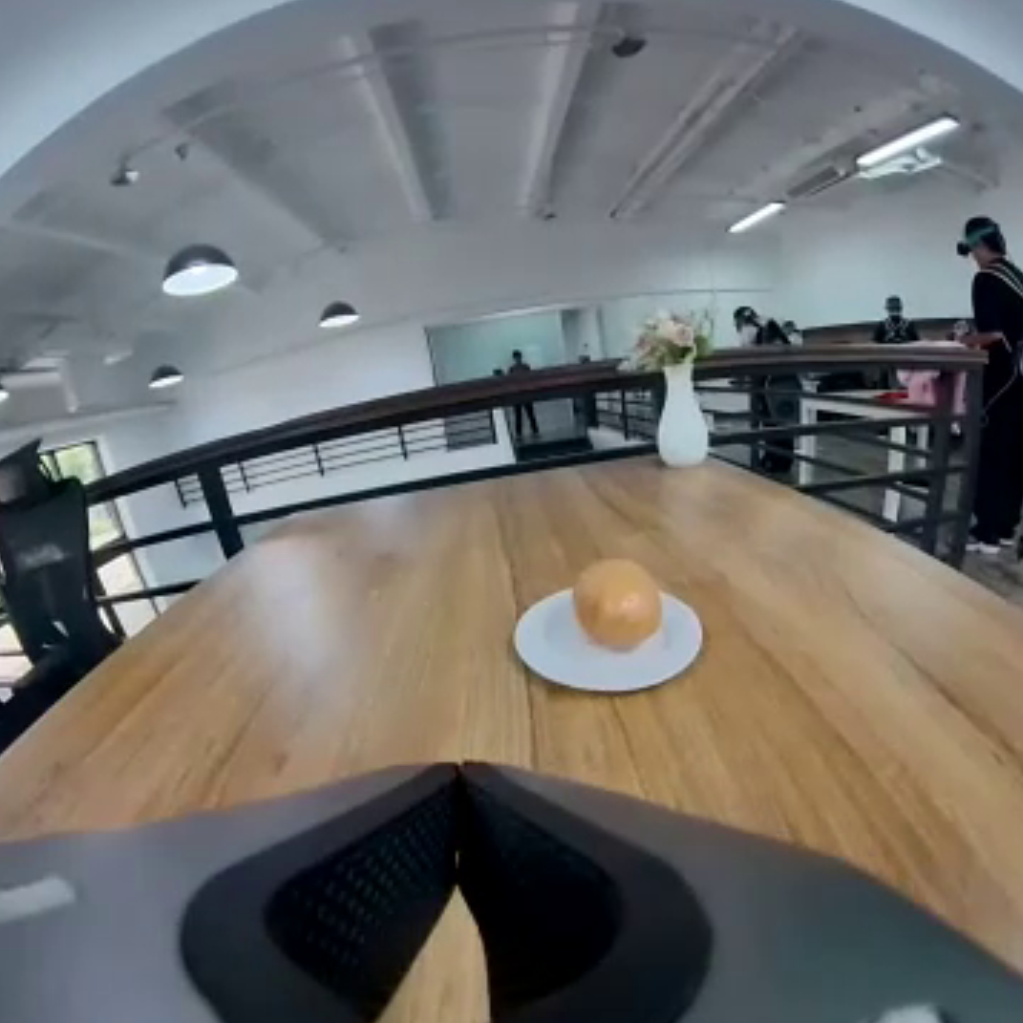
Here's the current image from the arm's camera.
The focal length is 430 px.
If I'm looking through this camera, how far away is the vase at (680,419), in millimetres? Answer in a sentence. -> The depth of the vase at (680,419) is 793 millimetres.
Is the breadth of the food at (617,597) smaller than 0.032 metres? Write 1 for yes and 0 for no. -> 0
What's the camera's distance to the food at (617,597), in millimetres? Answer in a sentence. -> The camera sees the food at (617,597) at a depth of 309 millimetres.
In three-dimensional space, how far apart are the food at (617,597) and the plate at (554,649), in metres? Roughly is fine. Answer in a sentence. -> A string stretched from the food at (617,597) to the plate at (554,649) would measure 0.07 metres.
